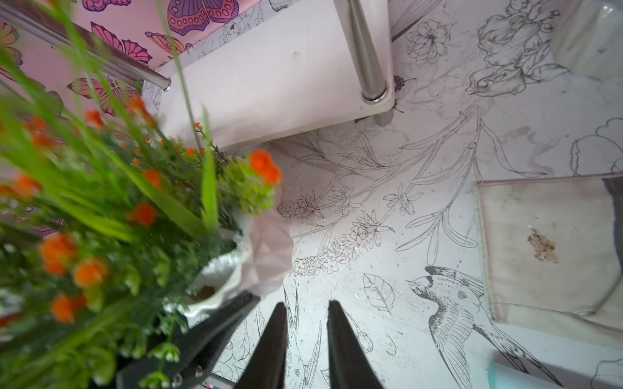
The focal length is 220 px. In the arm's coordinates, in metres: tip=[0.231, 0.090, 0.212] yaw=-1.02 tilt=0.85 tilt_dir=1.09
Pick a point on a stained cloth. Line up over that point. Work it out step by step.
Stained cloth: pixel (546, 246)
Going straight down, the gripper lands at: (391, 273)
Error right in the image ≈ 0.140 m
Error up in the image ≈ 0.030 m
Image right, in the arm's axes = (cos(yaw), sin(yaw)) = (cos(-1.02), sin(-1.02)) = (0.523, -0.852)
Image up, in the arm's axes = (-sin(yaw), cos(yaw)) = (0.852, 0.523)
Move = error right * image right + error up * image up = 0.140 * (0.523, -0.852) + 0.030 * (0.852, 0.523) = (0.099, -0.104) m
Goal = tip + move = (0.231, 0.090) + (0.099, -0.104) = (0.330, -0.014) m
Distance to move = sqrt(0.099^2 + (-0.104)^2) = 0.144 m
Lined up to begin with (within 0.02 m)? 0.144 >= 0.02, so no
